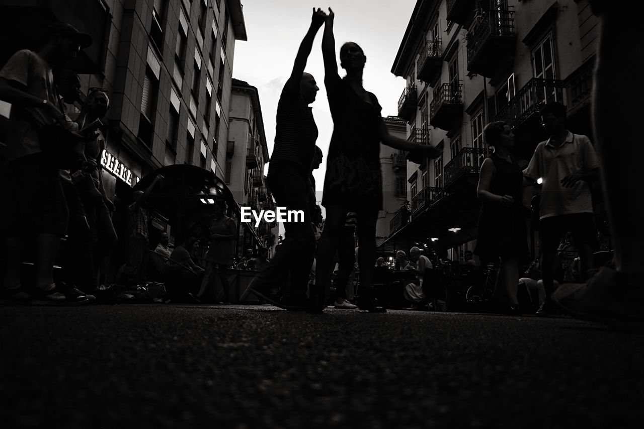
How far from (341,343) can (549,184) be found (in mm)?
3866

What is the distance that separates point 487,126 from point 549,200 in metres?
0.88

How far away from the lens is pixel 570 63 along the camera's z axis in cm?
1112

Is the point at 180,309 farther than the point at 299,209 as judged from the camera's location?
No

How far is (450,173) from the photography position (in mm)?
18000

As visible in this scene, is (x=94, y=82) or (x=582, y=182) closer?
(x=582, y=182)

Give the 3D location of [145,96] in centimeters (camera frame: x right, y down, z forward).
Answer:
(-541, -361, 1431)

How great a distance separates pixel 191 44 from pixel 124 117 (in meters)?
7.92

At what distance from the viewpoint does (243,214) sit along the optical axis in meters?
20.1

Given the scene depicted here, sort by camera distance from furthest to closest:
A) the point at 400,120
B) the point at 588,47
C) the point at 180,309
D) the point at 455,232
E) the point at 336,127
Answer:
the point at 400,120 > the point at 455,232 > the point at 588,47 > the point at 336,127 > the point at 180,309

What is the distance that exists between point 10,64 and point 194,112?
17.6 m

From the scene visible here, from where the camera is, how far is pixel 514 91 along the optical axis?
14.0m

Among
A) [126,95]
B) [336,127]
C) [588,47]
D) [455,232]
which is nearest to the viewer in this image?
[336,127]

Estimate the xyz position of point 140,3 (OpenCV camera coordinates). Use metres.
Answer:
(-5.04, -5.88, 12.98)

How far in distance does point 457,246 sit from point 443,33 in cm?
1022

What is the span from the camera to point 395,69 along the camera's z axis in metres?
30.2

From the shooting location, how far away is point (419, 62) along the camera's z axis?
2486 centimetres

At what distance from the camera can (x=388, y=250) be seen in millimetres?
29750

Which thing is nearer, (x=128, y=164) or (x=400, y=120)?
(x=128, y=164)

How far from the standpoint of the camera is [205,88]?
70.8ft

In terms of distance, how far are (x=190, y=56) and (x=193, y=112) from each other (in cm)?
231

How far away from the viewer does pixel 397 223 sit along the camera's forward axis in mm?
29453

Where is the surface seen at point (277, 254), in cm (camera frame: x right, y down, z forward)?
(-34, 30, 354)
